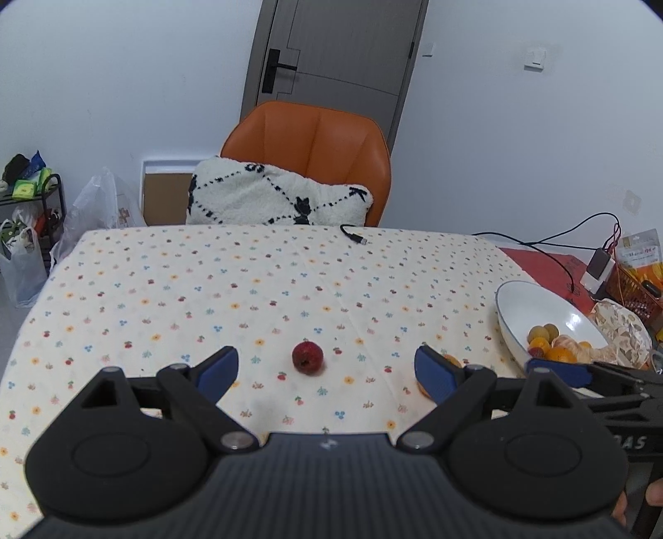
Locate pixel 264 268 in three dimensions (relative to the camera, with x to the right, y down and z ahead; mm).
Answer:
(-73, -9, 348)

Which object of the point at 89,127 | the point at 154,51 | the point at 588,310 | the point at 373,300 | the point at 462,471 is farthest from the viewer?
the point at 89,127

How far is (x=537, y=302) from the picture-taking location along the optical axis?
365 millimetres

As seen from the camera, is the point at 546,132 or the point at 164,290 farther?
the point at 546,132

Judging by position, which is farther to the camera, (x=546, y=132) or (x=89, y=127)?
(x=89, y=127)

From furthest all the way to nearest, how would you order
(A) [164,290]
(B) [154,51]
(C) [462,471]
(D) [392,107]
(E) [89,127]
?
(D) [392,107] > (E) [89,127] > (B) [154,51] > (A) [164,290] > (C) [462,471]

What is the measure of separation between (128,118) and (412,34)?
1.618m

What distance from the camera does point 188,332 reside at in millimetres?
243

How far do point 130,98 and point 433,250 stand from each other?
154.3cm

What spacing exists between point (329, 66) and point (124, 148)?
1.151 meters

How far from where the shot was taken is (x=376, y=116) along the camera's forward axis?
160.2cm

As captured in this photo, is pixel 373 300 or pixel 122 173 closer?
pixel 373 300

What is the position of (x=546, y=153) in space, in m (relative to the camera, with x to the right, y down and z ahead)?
(0.779, -0.439, 0.831)

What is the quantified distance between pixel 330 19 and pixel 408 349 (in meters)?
1.660

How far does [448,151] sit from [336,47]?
2.630 ft

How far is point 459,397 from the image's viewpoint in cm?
7.6

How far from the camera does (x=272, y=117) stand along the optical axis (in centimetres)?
80.8

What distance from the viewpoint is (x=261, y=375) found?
8.88 inches

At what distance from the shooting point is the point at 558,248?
0.828 meters

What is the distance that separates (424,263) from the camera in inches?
17.32

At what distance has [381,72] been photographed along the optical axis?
1.440 metres

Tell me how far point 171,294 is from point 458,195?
4.296 feet

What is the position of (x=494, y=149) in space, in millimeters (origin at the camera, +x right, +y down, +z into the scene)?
(684, -520, 1055)
